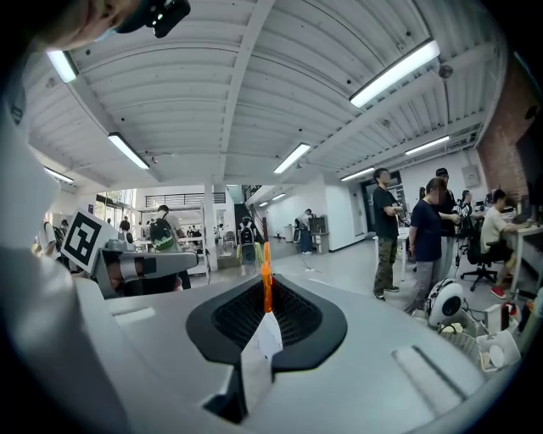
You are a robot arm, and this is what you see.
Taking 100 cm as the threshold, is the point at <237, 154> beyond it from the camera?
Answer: yes
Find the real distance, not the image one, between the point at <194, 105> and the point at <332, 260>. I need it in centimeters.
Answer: around 439.5 cm
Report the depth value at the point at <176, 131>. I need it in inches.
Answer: around 65.6 in
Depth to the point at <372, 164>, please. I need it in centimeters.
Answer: around 323.0 cm
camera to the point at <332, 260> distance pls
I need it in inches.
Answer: around 128.4 in
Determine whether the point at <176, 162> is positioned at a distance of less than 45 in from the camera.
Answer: no
